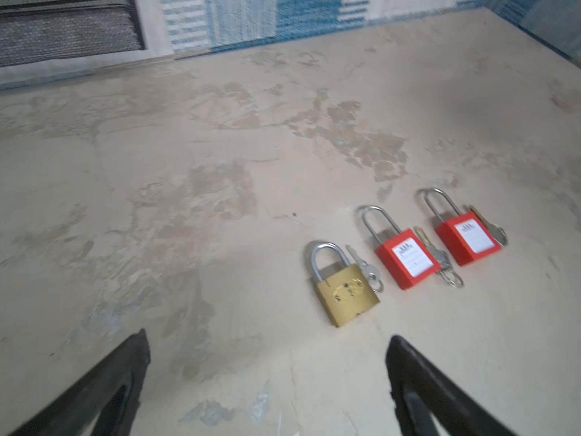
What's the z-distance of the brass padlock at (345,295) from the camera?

9.1 in

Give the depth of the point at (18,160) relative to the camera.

10.4 in

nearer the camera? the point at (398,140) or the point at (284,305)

the point at (284,305)

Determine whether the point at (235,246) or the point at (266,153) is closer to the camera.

the point at (235,246)

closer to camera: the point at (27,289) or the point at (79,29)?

the point at (27,289)

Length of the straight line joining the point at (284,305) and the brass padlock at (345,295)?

2.3 in

